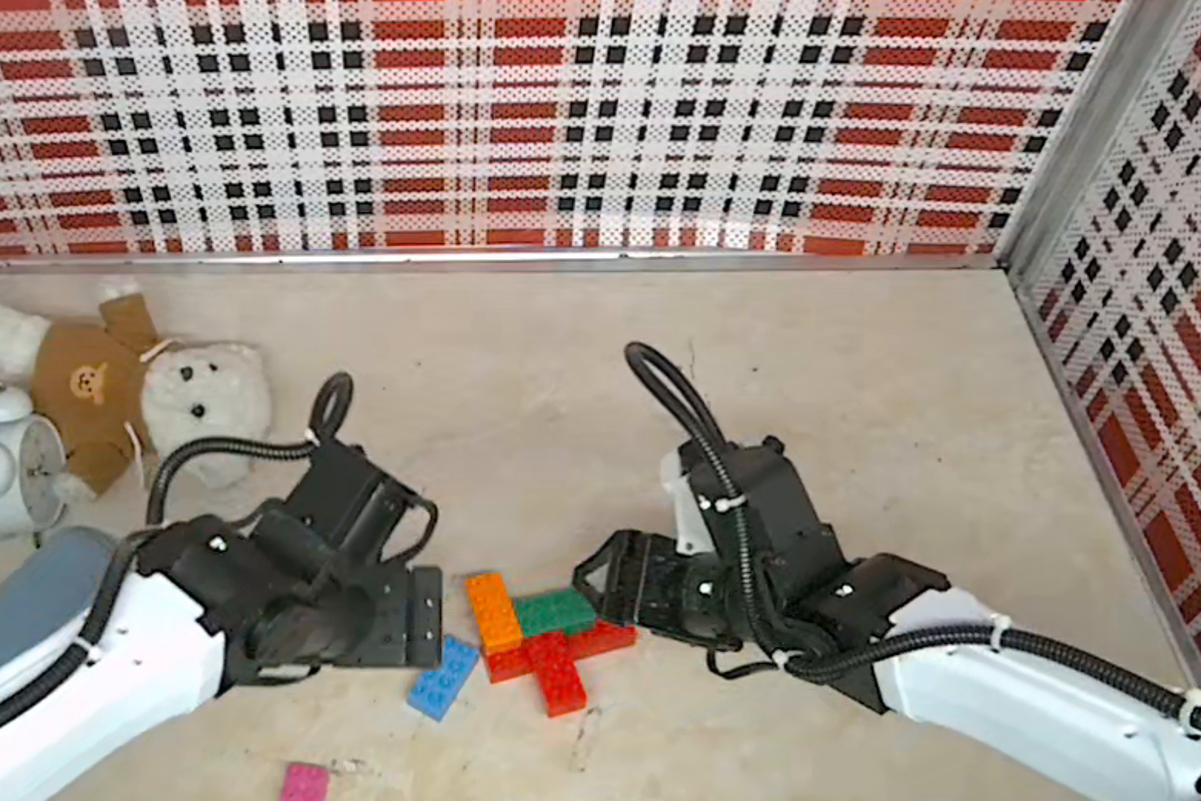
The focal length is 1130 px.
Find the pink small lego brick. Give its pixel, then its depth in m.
(303, 784), 0.862 m
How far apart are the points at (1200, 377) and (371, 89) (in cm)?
80.2
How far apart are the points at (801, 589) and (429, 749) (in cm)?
35.7
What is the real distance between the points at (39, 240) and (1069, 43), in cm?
108.0
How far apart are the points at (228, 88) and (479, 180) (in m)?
0.285
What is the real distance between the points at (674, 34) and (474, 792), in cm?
70.6
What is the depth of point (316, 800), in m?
0.857
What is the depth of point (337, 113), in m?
1.149
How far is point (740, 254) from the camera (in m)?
1.296
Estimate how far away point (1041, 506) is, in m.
1.044
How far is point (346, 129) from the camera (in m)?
1.162
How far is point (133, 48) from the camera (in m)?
1.071
